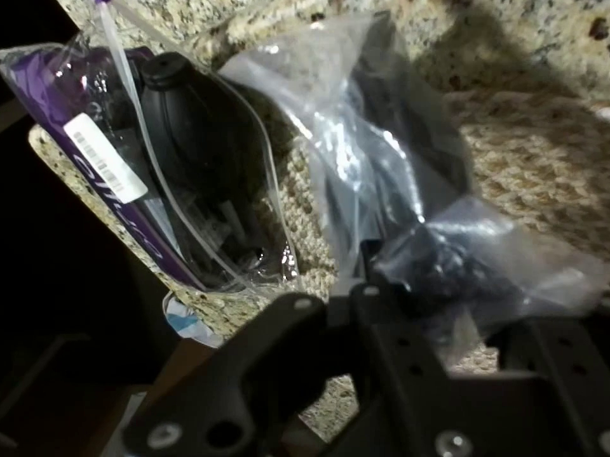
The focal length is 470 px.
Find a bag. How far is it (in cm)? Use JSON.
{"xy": [157, 129], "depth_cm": 24.6}
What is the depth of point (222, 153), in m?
0.273
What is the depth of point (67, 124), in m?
0.249
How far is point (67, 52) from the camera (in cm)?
24.7
